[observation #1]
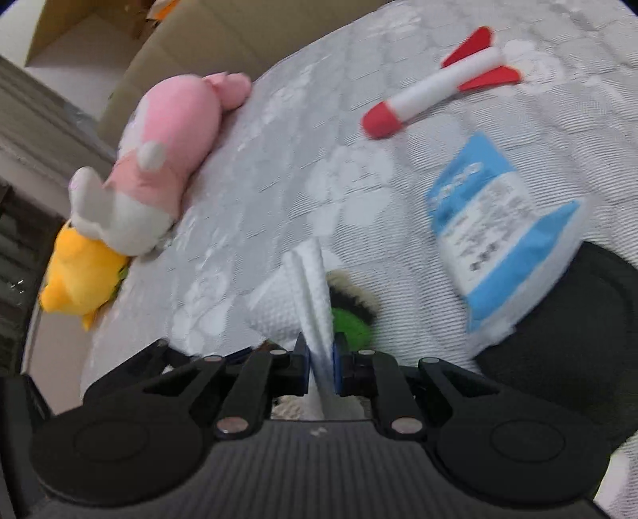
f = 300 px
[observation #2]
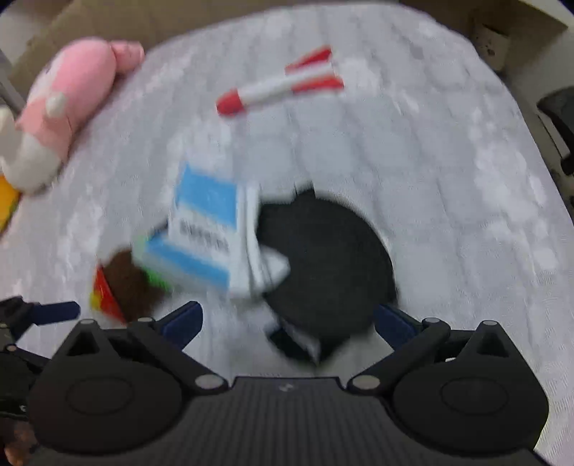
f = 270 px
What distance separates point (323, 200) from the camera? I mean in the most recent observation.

22.3 cm

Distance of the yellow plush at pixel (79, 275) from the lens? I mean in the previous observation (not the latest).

54.2 cm

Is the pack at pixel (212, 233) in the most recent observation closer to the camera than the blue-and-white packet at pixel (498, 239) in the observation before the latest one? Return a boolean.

False

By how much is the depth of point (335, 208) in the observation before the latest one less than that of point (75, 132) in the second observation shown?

8.0 cm

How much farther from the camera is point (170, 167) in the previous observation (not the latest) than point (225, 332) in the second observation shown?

27.4 cm

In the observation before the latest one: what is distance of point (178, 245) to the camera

47.2 cm

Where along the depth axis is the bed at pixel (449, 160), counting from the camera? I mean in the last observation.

26.2 cm

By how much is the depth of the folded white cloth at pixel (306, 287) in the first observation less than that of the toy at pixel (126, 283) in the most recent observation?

6.1 cm

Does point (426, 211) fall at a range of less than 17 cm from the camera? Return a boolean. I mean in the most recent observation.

False

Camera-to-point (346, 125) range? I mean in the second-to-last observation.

32.2 cm

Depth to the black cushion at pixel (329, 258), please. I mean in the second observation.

20.3 cm

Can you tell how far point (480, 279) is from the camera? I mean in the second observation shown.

20.9 cm

